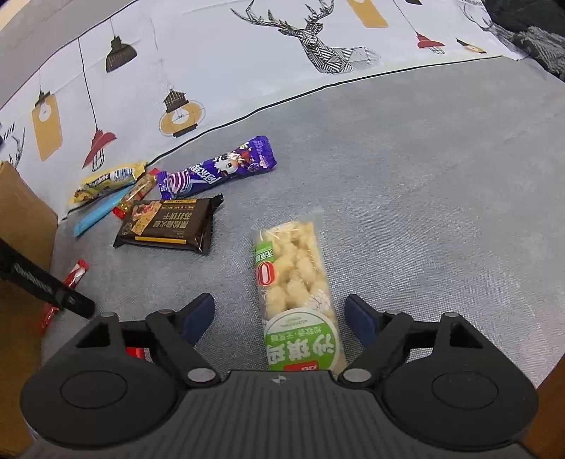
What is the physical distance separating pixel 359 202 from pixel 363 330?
0.115 meters

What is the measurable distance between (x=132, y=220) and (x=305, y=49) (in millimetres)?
344

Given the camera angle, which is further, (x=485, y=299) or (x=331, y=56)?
(x=331, y=56)

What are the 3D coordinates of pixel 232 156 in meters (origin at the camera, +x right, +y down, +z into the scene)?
(-0.045, -0.074, 0.233)

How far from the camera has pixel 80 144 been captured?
11.82 inches

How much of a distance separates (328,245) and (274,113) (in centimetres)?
19.9

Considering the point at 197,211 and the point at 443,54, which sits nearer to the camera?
the point at 197,211

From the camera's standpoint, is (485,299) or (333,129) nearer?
(485,299)

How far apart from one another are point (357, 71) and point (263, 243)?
0.323m

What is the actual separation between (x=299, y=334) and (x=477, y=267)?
13.4cm

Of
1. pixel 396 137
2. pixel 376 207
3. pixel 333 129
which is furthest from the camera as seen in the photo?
pixel 333 129

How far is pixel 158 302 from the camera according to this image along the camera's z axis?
0.605 feet

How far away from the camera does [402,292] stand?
153 mm

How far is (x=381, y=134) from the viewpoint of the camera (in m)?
0.242

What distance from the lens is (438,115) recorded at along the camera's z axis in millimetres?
248

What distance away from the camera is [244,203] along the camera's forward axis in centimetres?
22.2

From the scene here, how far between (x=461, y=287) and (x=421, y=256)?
36mm

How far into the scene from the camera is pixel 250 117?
302 mm

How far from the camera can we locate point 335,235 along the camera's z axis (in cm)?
18.7

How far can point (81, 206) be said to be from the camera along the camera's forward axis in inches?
11.39

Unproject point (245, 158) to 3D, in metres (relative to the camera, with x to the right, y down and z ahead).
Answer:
(-0.032, -0.072, 0.234)

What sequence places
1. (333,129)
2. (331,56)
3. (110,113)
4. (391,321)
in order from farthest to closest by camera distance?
(331,56) > (110,113) > (333,129) > (391,321)

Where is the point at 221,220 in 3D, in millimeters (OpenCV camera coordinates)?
(-50, -14, 218)
